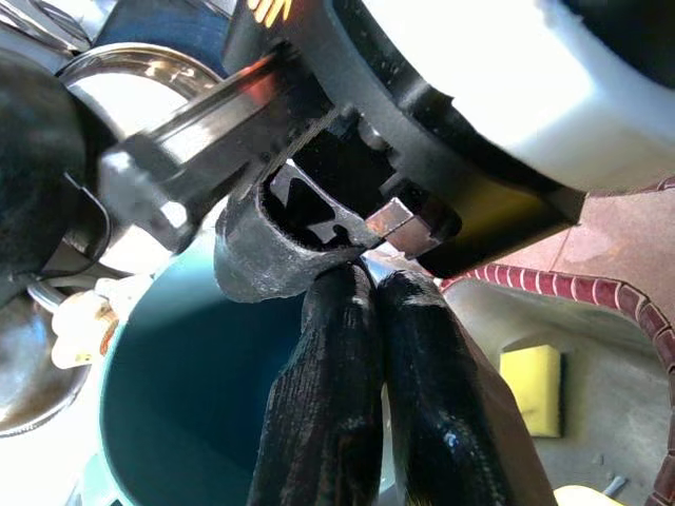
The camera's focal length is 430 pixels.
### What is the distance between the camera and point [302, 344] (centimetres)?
6.7

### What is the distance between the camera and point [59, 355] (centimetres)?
35.5

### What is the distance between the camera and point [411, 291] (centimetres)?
7.6

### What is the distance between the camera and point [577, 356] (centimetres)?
46.9

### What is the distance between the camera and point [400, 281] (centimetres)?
8.0

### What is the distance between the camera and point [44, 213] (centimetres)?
39.4

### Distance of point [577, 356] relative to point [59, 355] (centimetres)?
51.8

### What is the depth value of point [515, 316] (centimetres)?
50.5

